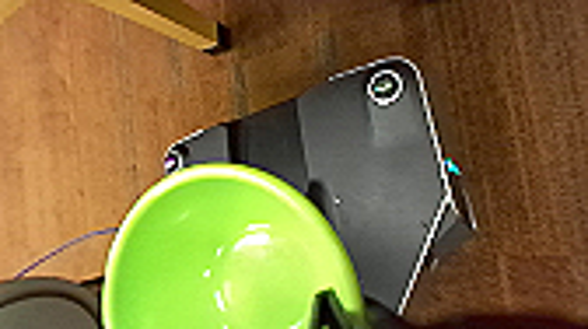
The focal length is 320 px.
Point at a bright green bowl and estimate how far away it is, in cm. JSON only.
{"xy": [229, 253], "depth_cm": 17.0}
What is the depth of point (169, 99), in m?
1.221
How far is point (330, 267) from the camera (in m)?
0.163
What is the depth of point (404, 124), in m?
0.502
